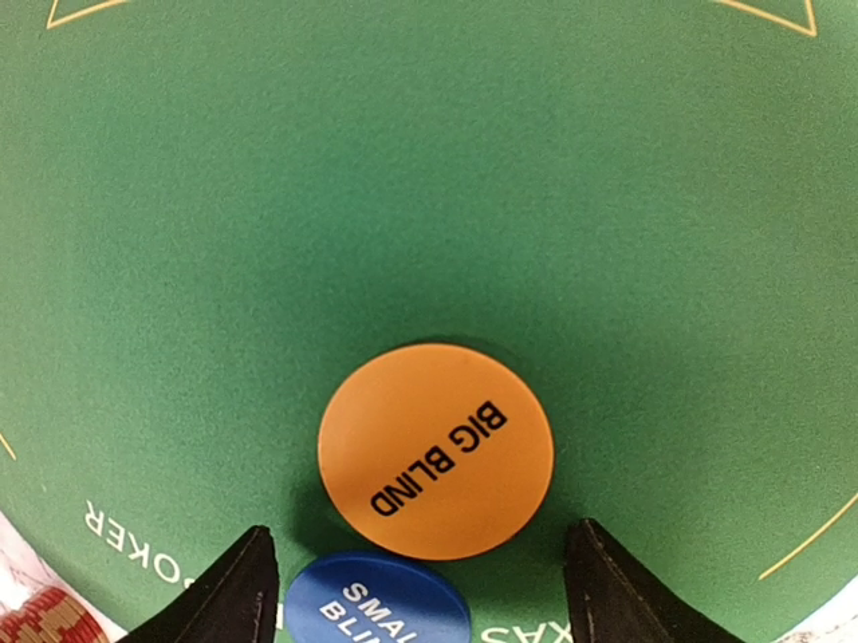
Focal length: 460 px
If you spun the picture half a turn, which of the orange disc near 436,445 or the blue disc near 362,596 would sit lower in the frame?

the orange disc

Compared with the blue disc near 362,596, does the orange disc near 436,445 have more room between it and the photo's top edge?

no

